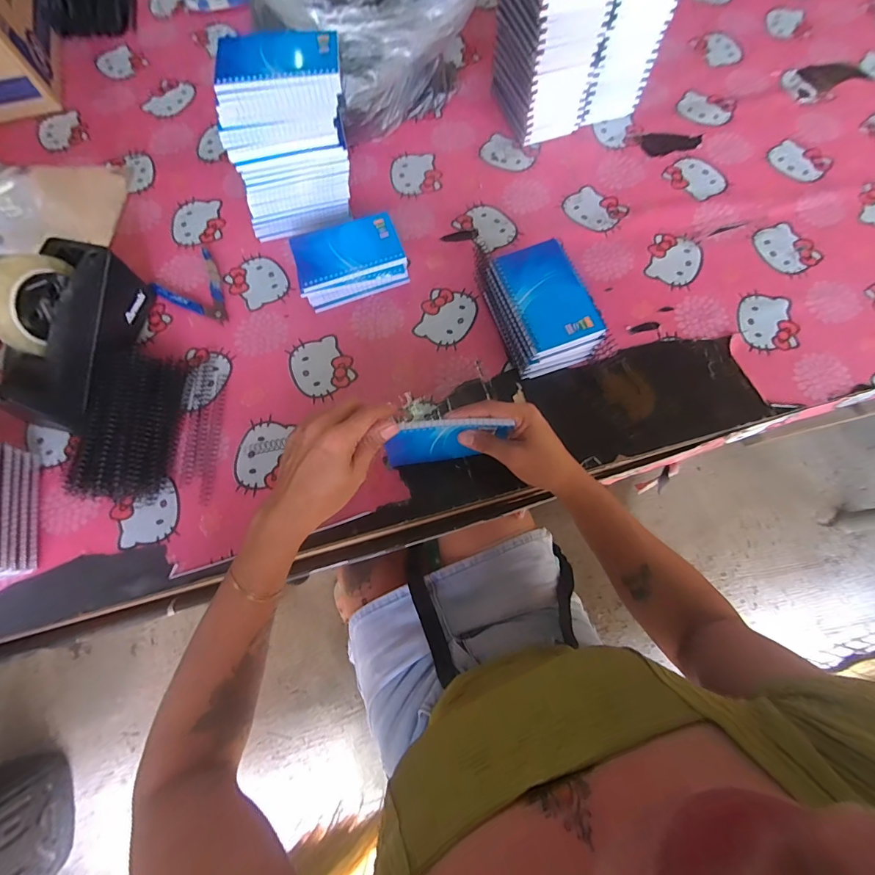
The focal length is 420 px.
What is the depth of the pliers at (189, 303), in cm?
53.9
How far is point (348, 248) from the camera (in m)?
0.516
